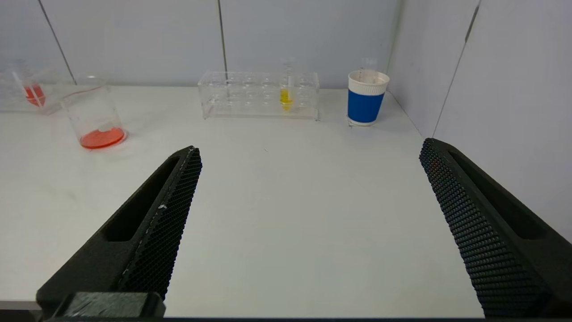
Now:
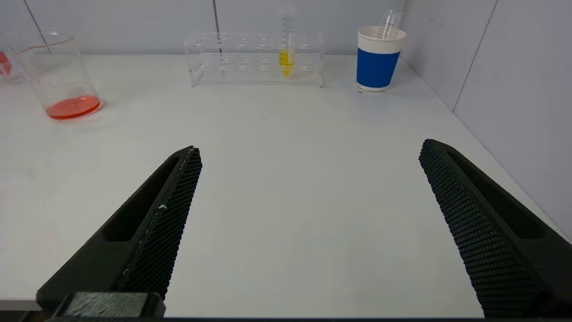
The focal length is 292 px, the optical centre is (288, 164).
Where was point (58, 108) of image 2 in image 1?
[89, 139]
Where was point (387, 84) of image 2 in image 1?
[373, 119]
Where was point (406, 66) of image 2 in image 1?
[392, 100]
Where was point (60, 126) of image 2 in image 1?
[91, 155]
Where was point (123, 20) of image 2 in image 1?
[142, 58]
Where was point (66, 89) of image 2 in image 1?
[98, 123]
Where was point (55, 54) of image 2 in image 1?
[93, 96]
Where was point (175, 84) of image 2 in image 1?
[188, 117]
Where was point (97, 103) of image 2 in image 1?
[122, 134]
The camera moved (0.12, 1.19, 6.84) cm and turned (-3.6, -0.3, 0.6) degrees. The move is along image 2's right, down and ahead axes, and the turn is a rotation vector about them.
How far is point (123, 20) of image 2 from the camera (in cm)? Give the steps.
Match in image 1: (142, 58)
Lens distortion: small
Without the rotation = (142, 58) rotated by (3.6, 0.3, -0.6) degrees = (139, 39)
Disparity in y = 39 - 20 = 19 px
Pixels from centre = 39 - 164 = -125 px
Depth = (focal length × move down - pixels from centre × move ahead) / disparity = (292 × 1.19 - (-125) × 6.84) / 19 = (347.48 - (-855)) / 19 = 1202.48 / 19 = 63.3 cm
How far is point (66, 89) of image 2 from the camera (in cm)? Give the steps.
Match in image 1: (98, 123)
Lens distortion: small
Without the rotation = (98, 123) rotated by (3.6, 0.3, -0.6) degrees = (98, 106)
Disparity in x = 98 - 66 = 32 px
Pixels from centre = 98 - 288 = -190 px
Depth = (focal length × move right - pixels from centre × move ahead) / disparity = (292 × 0.12 - (-190) × 6.84) / 32 = (35.04 - (-1299.6)) / 32 = 1334.64 / 32 = 41.7 cm
